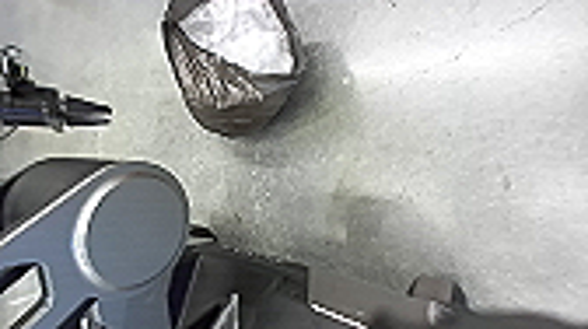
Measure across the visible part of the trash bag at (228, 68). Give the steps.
Real size ~ 25.5 cm
Edge pixels: (173, 68), (302, 68)
Apparent size = 302 - 173 = 129 px
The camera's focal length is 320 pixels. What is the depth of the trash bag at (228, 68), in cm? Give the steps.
Depth = focal length * real size / apparent size = 320 * 25.5 / 129 = 63.3 cm
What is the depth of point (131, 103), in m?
1.159
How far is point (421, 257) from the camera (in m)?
0.576
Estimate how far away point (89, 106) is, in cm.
58.4
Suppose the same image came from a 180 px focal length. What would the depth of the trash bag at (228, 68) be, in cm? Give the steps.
Depth = focal length * real size / apparent size = 180 * 25.5 / 129 = 35.6 cm
